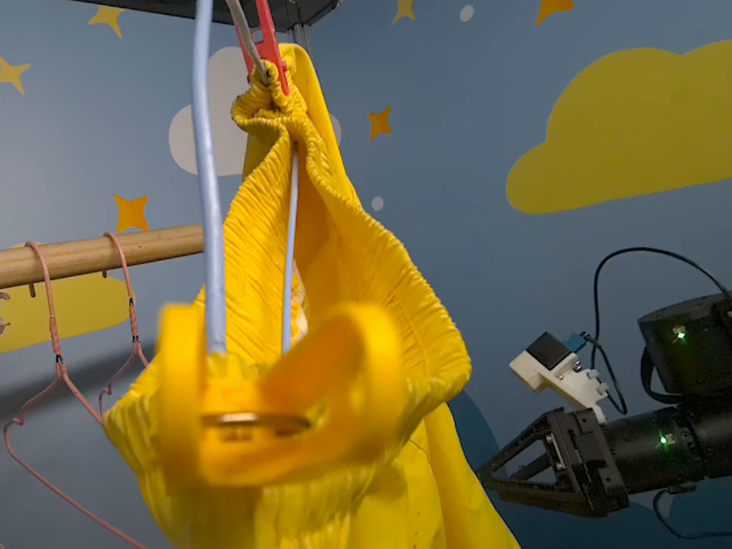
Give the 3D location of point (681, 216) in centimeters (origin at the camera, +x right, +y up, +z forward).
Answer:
(36.1, 6.1, 76.6)

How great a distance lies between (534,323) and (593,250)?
0.12 m

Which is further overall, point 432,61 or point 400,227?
point 400,227

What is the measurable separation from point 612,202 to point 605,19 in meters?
0.21

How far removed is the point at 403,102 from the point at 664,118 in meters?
0.34

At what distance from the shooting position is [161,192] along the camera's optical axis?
0.76 meters

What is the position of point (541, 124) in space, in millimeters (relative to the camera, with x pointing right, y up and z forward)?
(224, 187, 830)

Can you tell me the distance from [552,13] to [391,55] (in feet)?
0.77

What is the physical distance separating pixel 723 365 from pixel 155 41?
0.76 meters

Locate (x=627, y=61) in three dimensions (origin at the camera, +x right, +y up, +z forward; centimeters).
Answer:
(29.9, 23.8, 77.0)

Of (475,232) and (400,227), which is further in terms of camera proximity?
(400,227)

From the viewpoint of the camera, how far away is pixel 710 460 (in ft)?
1.53

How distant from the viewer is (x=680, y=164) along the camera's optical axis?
758 mm

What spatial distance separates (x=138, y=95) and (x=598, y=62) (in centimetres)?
61.1

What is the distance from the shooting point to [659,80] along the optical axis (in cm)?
75.8

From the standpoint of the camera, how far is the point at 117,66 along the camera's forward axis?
0.72 meters

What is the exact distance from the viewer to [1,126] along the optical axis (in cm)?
58.7

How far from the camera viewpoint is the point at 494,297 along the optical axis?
902 mm

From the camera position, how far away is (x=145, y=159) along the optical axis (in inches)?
29.19

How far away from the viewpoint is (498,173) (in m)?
0.87
